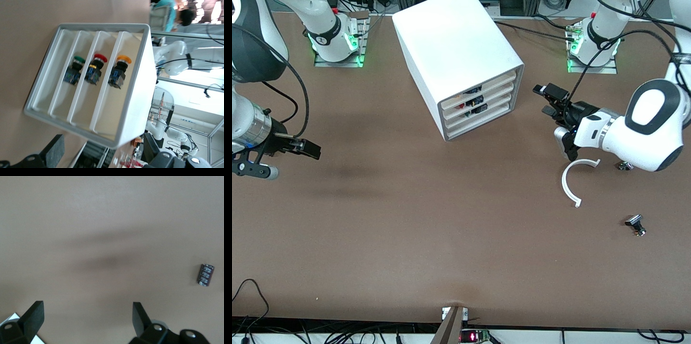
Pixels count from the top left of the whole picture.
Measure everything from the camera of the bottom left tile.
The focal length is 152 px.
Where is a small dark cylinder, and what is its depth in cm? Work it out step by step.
Position in the image: (205, 274)
Opposite edges: (201, 285), (208, 264)
Size in pixels = sqrt((208 - 201)**2 + (285 - 264)**2) = 22 px
True size ~ 6.5 cm
Distance from the camera = focal length * true size / size in pixels = 152 * 6.5 / 22 = 44.9 cm
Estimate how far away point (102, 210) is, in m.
0.43
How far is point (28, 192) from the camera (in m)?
0.42
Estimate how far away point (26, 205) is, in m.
0.43
